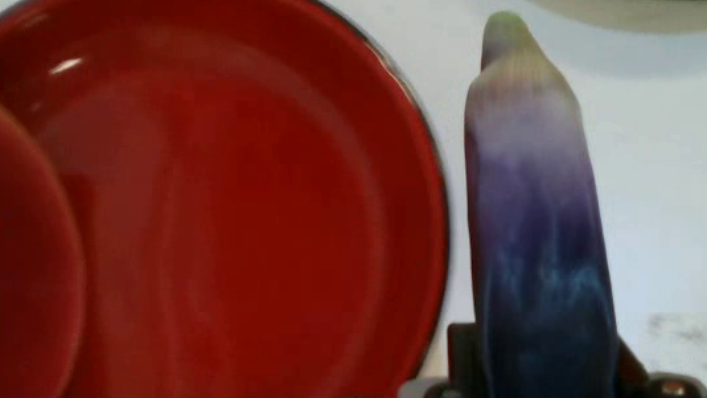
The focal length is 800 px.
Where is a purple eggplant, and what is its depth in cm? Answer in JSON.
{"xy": [538, 292], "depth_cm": 14.4}
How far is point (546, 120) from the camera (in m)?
0.149
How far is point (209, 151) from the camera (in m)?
0.360
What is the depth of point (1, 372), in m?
0.295
